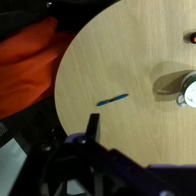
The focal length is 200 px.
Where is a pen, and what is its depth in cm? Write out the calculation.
Location: (112, 100)
Opposite edges: (96, 105), (128, 94)
Size in the image = sqrt((128 - 96)^2 + (105 - 94)^2) = 34 px
Physical size: about 14.2 cm
Depth = focal length * physical size / size in the image = 200 * 14.2 / 34 = 83.5 cm
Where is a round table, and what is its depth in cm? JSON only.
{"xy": [130, 51], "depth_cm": 69.0}
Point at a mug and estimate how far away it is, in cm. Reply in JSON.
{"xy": [189, 81], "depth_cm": 68.9}
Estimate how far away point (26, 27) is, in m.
0.649
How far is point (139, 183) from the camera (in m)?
0.075
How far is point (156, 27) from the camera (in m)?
0.641
